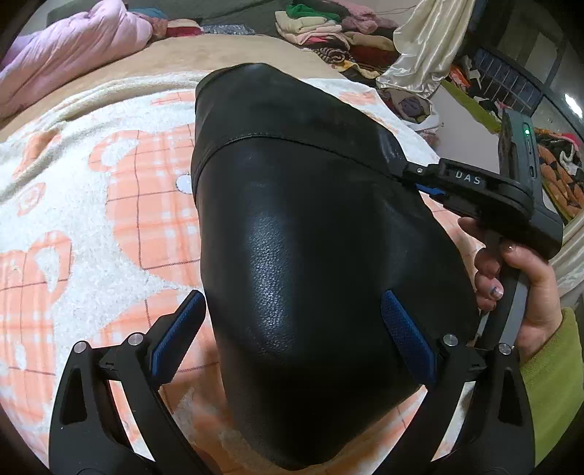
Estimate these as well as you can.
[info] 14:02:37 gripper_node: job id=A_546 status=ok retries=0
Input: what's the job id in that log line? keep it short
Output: A_546
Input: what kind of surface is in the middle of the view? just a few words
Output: a bed with a patterned cover
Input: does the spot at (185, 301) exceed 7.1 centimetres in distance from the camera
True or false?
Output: True
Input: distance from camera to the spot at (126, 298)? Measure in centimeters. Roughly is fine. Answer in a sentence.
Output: It's 13 centimetres away.
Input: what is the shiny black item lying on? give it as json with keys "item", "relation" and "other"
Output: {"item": "shiny black item", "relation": "on", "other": "white and orange patterned cover"}
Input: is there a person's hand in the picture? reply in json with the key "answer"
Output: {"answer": "yes"}
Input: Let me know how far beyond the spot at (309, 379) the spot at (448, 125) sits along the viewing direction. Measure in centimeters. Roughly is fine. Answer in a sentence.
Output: Depth difference is 119 centimetres.
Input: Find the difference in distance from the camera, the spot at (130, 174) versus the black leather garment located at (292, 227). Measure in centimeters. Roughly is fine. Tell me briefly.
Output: 8 centimetres behind.
